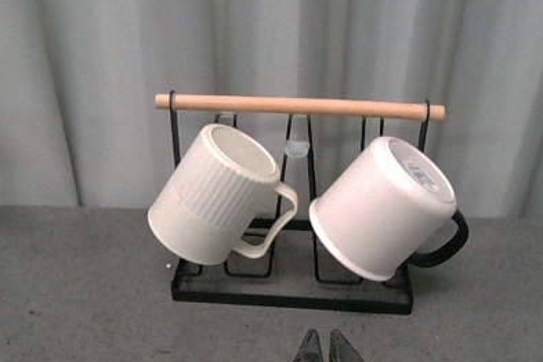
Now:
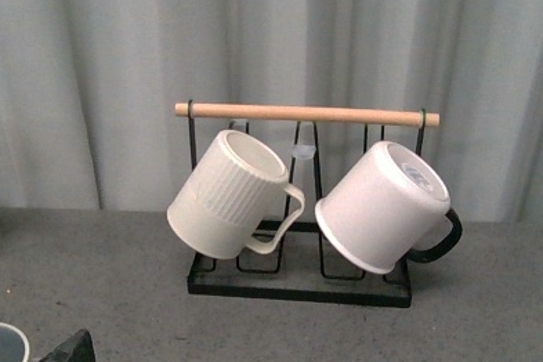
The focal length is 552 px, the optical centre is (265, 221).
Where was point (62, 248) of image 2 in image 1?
[37, 249]
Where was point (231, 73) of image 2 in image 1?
[217, 63]
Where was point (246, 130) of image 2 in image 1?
[234, 123]
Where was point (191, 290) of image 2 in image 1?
[175, 297]
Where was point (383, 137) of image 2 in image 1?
[382, 130]
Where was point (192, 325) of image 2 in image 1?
[176, 336]
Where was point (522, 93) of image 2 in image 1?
[531, 81]
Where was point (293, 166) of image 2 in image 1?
[285, 164]
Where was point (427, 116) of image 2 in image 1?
[431, 109]
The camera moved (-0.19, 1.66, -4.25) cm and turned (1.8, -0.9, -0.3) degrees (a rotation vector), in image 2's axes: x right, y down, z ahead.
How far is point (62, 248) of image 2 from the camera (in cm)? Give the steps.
Match in image 1: (37, 249)
Lens distortion: small
Without the rotation = (37, 249) rotated by (-1.8, 0.9, 0.3) degrees = (46, 265)
Shift in y = 265 - 248 = 17 px
Pixels from centre = 265 - 221 = 44 px
Depth = (focal length × move down - pixels from centre × move ahead) / shift = (552 × 1.66 - 44 × (-4.25)) / 17 = (916.32 - (-187)) / 17 = 1103.32 / 17 = 64.9 cm
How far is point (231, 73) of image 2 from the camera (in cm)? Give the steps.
Match in image 1: (217, 63)
Lens distortion: small
Without the rotation = (217, 63) rotated by (-1.8, 0.9, 0.3) degrees = (227, 82)
Shift in y = 82 - 73 = 9 px, too small to triangulate
Depth by eye ≈ 64.1 cm
